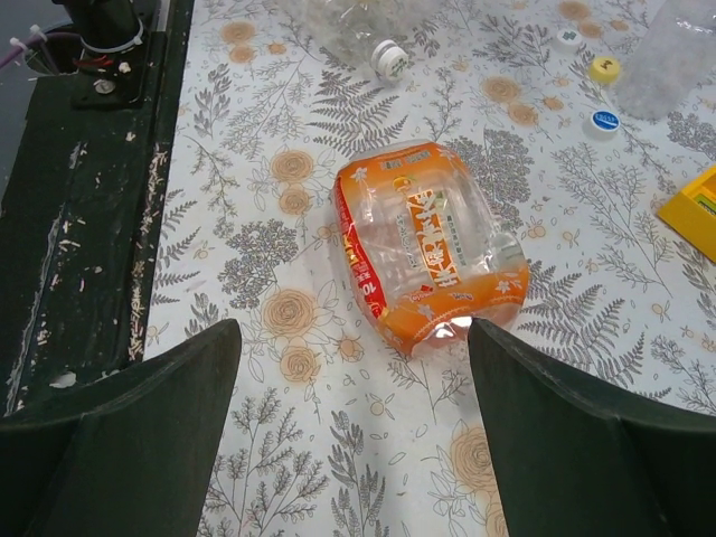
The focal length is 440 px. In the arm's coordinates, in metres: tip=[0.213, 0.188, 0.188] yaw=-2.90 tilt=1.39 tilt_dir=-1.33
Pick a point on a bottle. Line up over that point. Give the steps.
Bottle: at (675, 56)
Spot straight below the gripper: (348, 428)
Offset right in the image ~ 0.287 m
Offset up in the image ~ 0.306 m
Image right, in the arm's axes = (cos(yaw), sin(yaw)) = (cos(-2.90), sin(-2.90)) = (-0.971, -0.239)
Image up, in the arm's axes = (-sin(yaw), cos(yaw)) = (0.239, -0.971)
Move = offset right * image right + offset up * image up = 0.287 * (-0.971, -0.239) + 0.306 * (0.239, -0.971) = (-0.206, -0.366) m
Goal = tip + move = (0.213, 0.188) + (-0.206, -0.366) = (0.007, -0.178) m
Length of the move = sqrt((-0.206)**2 + (-0.366)**2) = 0.420 m
Lined up before moving (within 0.02 m)? 0.420 >= 0.02, so no
